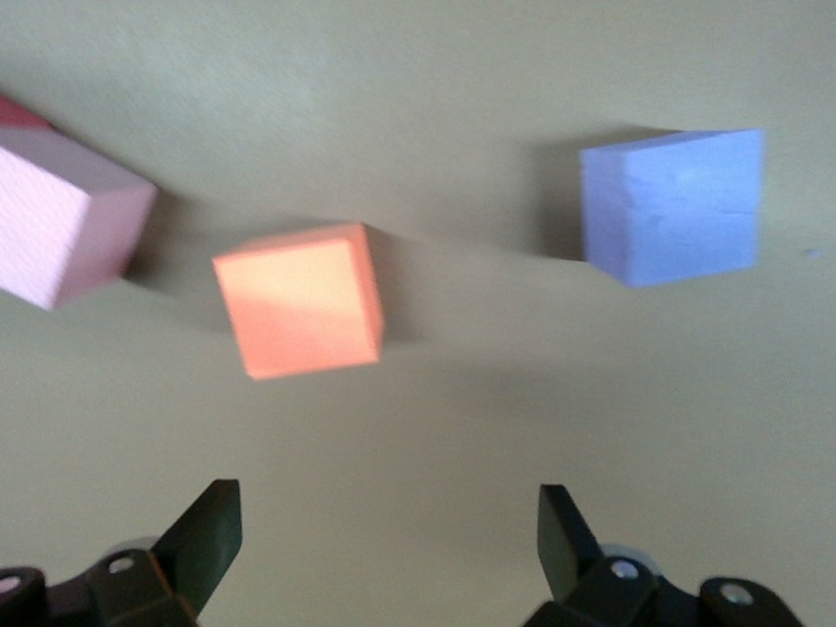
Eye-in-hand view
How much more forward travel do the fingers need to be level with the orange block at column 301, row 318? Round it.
8 cm in the pointing direction.
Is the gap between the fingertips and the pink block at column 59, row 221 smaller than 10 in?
Yes.
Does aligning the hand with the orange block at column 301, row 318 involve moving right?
No.
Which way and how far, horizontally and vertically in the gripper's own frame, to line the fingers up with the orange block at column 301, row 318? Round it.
Shift 5 cm left and 6 cm up.
